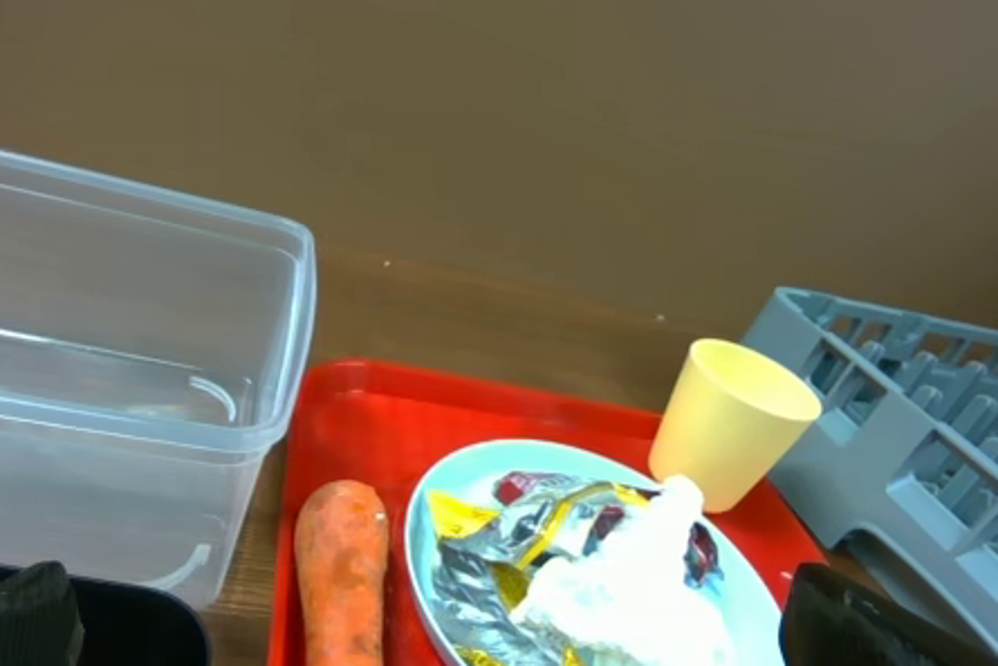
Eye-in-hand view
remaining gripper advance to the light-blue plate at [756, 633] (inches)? Roughly 7 in
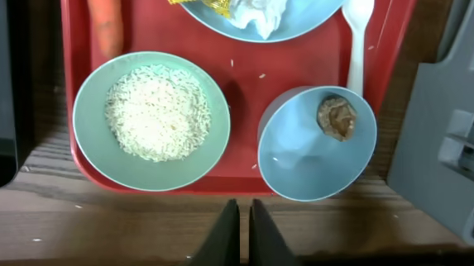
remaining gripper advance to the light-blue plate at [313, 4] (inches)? Roughly 8 in
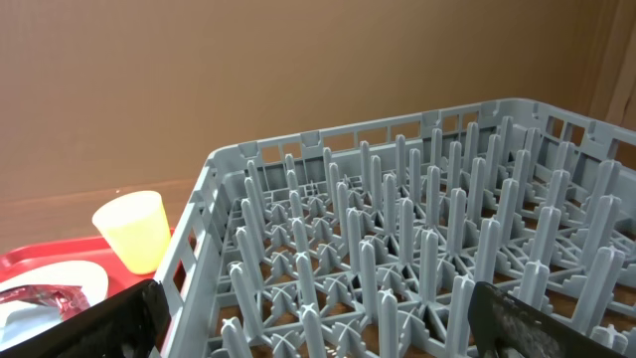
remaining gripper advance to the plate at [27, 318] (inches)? Roughly 7 in
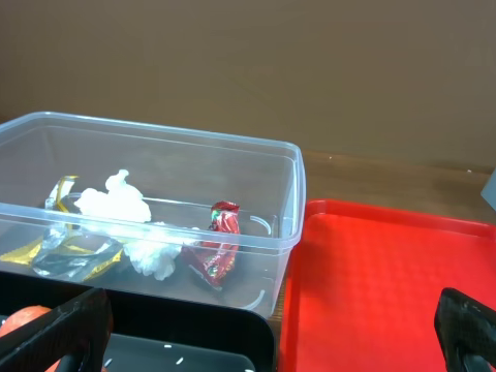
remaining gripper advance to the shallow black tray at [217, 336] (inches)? Roughly 4 in
